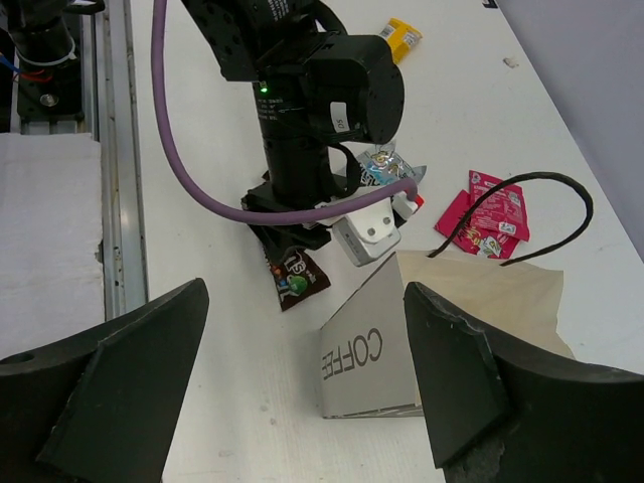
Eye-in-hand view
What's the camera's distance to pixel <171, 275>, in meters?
0.432 m
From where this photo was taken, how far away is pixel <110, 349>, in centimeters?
8.3 cm
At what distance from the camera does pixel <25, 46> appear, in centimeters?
46.0 cm
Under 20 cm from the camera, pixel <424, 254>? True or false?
false
